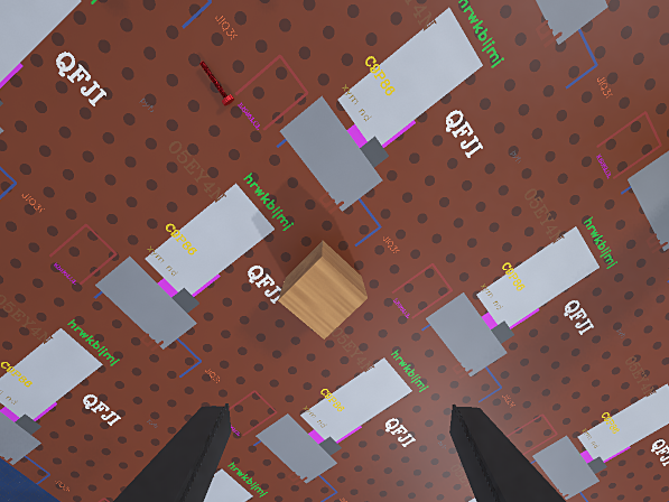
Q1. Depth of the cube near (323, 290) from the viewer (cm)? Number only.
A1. 19.3

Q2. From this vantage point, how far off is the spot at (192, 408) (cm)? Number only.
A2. 25.7

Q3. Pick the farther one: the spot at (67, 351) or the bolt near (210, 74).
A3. spot at (67, 351)

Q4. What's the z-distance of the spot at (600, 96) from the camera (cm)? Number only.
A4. 20.2

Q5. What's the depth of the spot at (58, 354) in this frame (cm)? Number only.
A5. 24.2

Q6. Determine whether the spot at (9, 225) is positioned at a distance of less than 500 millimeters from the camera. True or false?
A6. True

